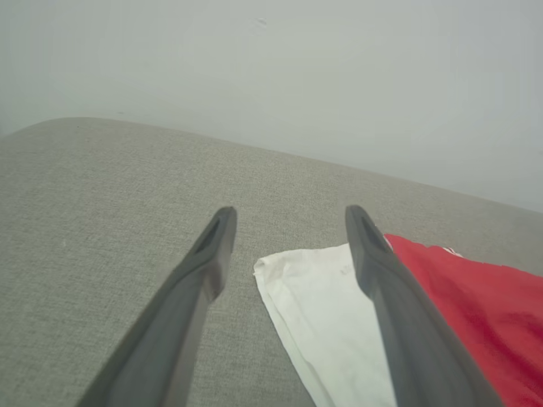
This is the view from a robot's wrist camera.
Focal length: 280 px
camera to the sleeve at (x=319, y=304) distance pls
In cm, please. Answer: 21.0 centimetres from the camera.
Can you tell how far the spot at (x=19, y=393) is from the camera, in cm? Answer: Looks like 15.3 centimetres.
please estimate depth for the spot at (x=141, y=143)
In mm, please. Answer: Approximately 382 millimetres.
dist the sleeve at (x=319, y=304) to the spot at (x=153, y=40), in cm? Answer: About 54.6 centimetres, straight-line.
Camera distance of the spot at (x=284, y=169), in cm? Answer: Looks like 38.7 centimetres.
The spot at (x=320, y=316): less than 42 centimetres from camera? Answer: Yes
